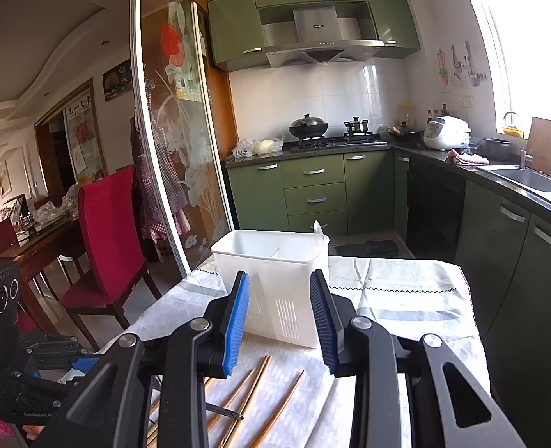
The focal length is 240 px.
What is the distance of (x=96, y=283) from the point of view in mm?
1011

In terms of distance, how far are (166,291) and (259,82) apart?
198.4 cm

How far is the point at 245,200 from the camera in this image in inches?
73.08

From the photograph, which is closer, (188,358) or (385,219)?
(188,358)

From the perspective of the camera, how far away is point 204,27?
1388mm

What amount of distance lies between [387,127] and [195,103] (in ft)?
5.510

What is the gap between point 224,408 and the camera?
23.0 centimetres

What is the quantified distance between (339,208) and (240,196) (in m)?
0.770

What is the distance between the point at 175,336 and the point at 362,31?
2511 mm

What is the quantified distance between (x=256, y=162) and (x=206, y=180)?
44.2 cm

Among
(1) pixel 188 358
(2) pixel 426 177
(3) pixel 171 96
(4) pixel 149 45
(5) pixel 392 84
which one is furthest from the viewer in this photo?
(5) pixel 392 84

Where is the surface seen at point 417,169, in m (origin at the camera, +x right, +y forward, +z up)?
(0.850, 1.235, 0.324)

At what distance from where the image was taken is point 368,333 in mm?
71

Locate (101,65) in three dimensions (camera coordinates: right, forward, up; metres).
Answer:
(-2.111, 1.849, 1.906)

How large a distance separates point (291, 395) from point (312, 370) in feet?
0.158

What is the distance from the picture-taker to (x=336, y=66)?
183.4cm

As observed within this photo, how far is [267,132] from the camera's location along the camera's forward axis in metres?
2.131

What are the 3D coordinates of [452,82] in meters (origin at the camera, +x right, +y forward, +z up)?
(1.324, 1.186, 1.050)

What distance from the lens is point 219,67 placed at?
1.710 meters

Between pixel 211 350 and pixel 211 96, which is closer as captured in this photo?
pixel 211 350

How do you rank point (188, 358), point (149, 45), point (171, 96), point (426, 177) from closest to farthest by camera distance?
point (188, 358), point (149, 45), point (171, 96), point (426, 177)

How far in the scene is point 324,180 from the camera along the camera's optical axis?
1.736 metres

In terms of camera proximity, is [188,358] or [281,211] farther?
[281,211]
